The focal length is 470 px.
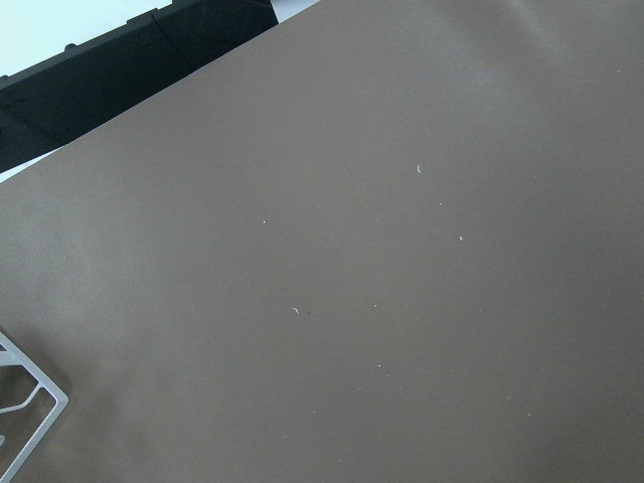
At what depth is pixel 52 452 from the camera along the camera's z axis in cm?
41.8

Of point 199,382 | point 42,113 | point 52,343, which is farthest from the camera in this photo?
point 42,113

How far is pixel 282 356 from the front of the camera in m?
0.403

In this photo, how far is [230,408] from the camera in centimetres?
40.1

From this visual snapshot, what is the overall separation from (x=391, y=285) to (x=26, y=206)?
37.4cm

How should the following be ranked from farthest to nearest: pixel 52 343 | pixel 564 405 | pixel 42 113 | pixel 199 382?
1. pixel 42 113
2. pixel 52 343
3. pixel 199 382
4. pixel 564 405

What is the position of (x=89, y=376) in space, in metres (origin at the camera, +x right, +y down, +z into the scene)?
(-0.213, 0.121, 0.427)

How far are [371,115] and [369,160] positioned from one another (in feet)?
0.145

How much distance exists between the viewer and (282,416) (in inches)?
15.47

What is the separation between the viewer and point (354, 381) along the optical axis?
0.389 metres

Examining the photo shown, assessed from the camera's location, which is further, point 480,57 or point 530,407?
point 480,57

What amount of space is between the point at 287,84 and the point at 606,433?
0.402 metres

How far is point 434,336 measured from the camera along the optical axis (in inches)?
15.20

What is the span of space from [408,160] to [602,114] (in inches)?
6.62

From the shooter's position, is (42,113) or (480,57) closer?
(480,57)

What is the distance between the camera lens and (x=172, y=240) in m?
0.440

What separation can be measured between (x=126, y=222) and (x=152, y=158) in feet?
0.224

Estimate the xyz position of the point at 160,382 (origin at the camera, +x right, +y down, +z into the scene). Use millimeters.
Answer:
(-144, 123, 415)

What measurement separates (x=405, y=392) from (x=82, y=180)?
0.370 m

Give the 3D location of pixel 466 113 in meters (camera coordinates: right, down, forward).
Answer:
(0.129, -0.117, 0.419)

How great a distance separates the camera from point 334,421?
1.265 feet

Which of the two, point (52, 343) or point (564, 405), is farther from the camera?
point (52, 343)

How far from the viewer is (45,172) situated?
0.477m
